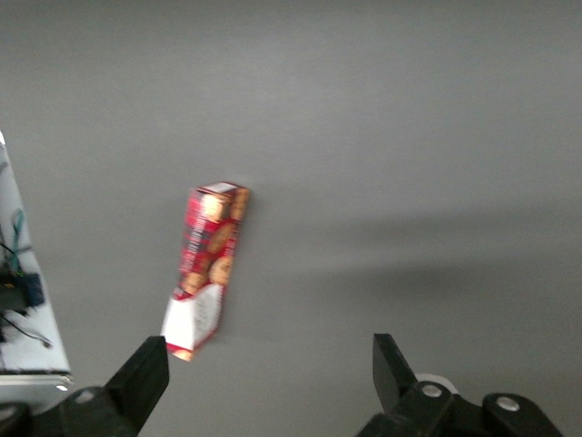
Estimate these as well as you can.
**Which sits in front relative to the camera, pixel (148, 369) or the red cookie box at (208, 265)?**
Pixel (148, 369)

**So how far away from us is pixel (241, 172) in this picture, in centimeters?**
49.3cm

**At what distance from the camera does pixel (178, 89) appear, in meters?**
0.481m

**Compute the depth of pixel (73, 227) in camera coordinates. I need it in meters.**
0.555m

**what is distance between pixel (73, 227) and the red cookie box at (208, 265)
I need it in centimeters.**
25.6cm

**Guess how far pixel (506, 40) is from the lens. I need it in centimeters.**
40.8cm

